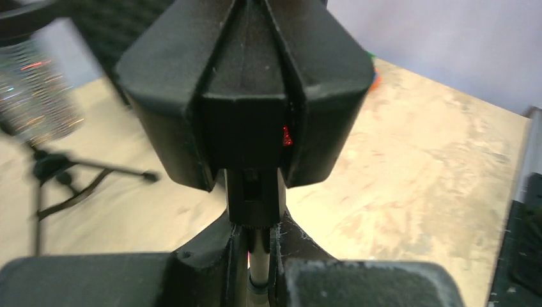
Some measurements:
Operator: depth of the surface at (133, 120) relative to the surface at (241, 23), how much more
Robot: 397 millimeters.
Operator: Check which of the surface at (447, 167) and the surface at (444, 109) is farther from the camera.
Robot: The surface at (444, 109).
Operator: Looking at this photo, what's the depth of the surface at (98, 148)?
Robot: 422 millimeters.
Operator: How far back from the lens is the surface at (434, 233)?
Robot: 356 millimeters.
